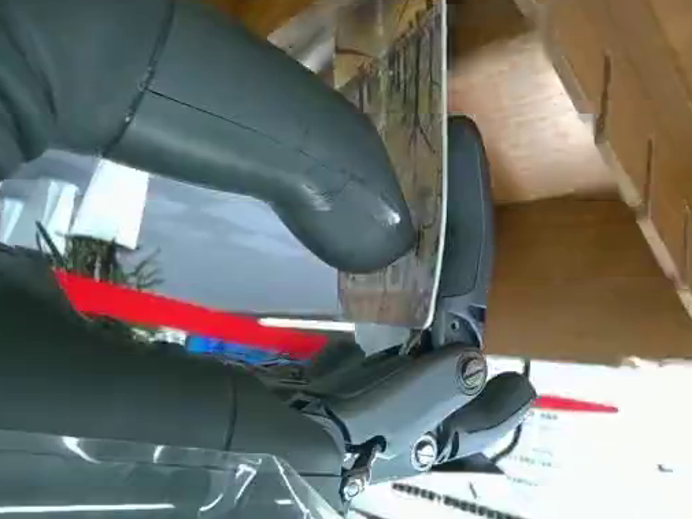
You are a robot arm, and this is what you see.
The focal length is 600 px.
Give the depth of the surface at (270,340) relative to the camera. [meters] Reply in plain English. From the viewpoint of this photo, the surface at (270,340) is 1.10 m away.
Give the depth of the surface at (613,490) relative to the camera. [meters] Reply in plain English. From the viewpoint of this photo, the surface at (613,490) is 4.67 m away.
Give the depth of the surface at (509,486) relative to the camera. [meters] Reply in plain English. From the viewpoint of this photo, the surface at (509,486) is 5.21 m away.
